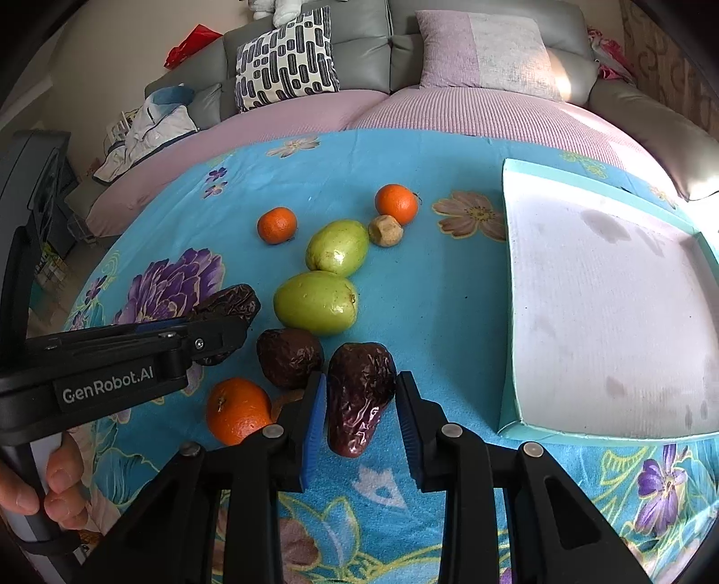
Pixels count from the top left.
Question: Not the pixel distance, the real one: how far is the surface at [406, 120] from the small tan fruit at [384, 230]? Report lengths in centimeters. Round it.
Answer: 35

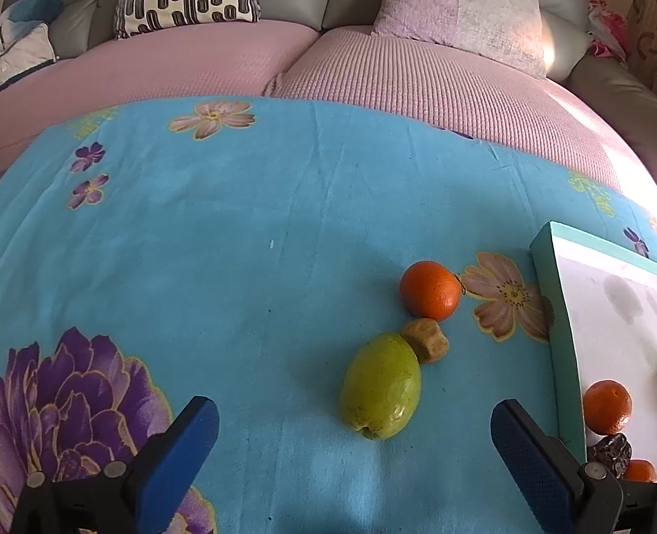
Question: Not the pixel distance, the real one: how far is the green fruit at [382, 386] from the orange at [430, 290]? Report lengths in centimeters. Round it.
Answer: 6

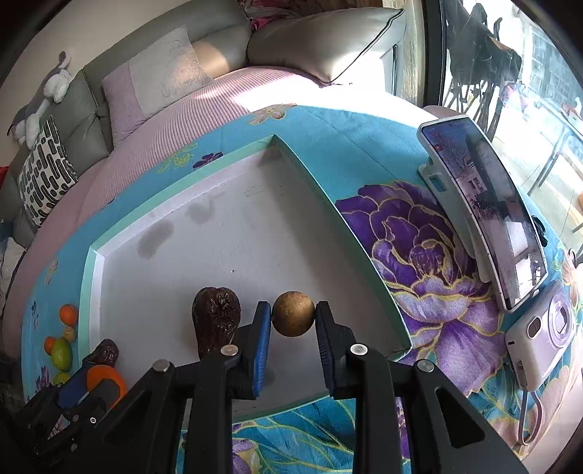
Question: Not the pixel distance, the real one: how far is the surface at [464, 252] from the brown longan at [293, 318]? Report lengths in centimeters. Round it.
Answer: 14

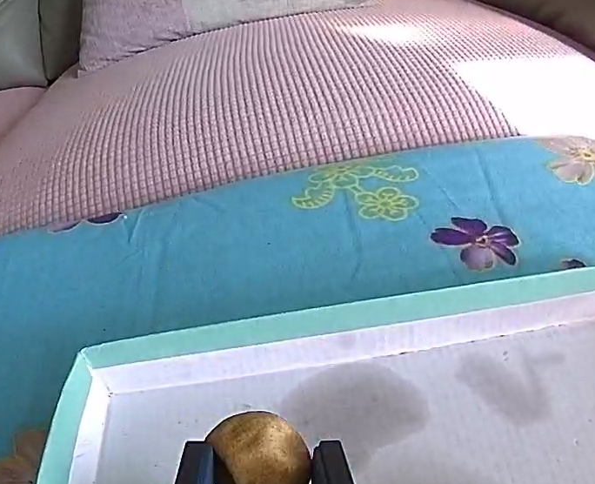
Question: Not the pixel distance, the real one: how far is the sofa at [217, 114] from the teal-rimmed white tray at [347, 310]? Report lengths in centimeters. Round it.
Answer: 29

